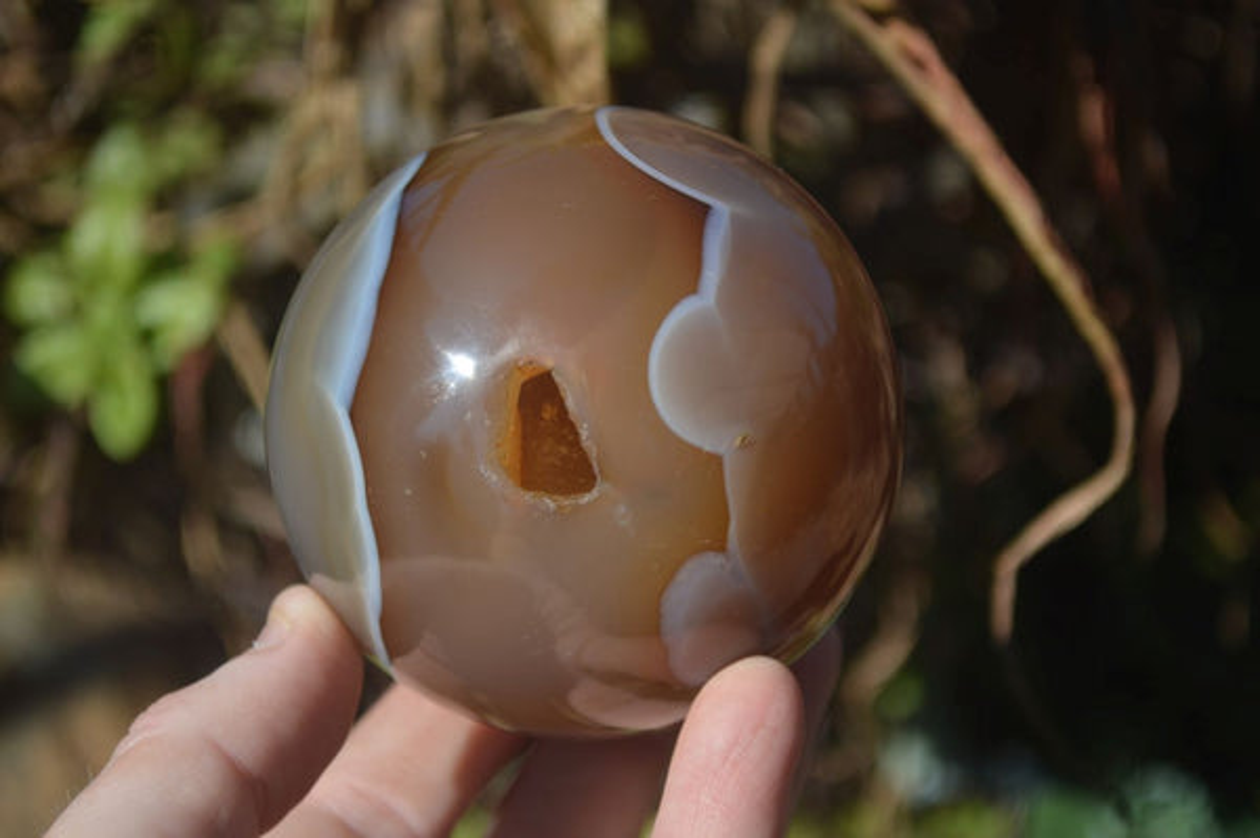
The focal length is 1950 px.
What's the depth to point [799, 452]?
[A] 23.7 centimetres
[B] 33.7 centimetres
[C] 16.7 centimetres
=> A
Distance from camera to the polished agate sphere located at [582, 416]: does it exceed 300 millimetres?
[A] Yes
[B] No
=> B
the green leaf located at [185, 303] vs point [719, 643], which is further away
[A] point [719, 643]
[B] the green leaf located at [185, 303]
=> B
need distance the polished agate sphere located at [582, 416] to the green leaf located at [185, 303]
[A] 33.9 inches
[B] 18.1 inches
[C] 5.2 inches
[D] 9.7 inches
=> C
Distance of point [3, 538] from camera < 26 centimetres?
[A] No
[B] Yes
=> A
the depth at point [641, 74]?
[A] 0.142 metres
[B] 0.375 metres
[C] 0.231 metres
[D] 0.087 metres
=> B
